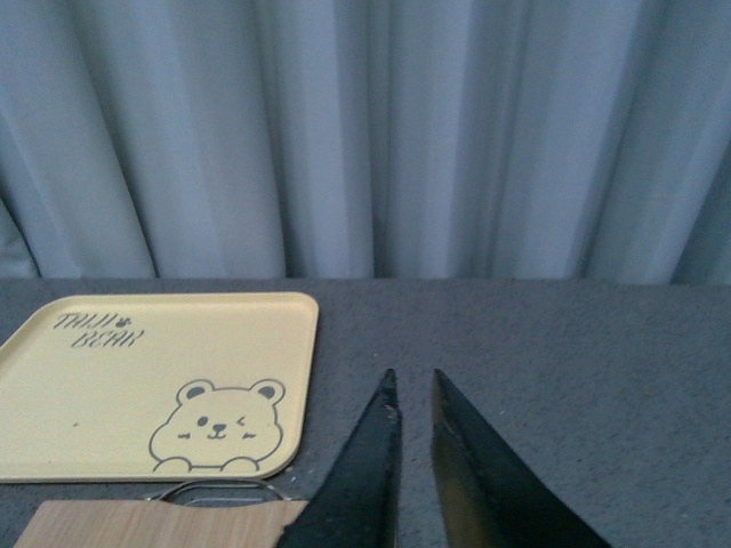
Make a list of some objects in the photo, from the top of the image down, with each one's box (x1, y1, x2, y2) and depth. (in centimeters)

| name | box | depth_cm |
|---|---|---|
| gray curtain | [0, 0, 731, 283] | 47.8 |
| yellow bear tray | [0, 292, 318, 482] | 41.3 |
| wooden board | [16, 500, 307, 548] | 29.3 |

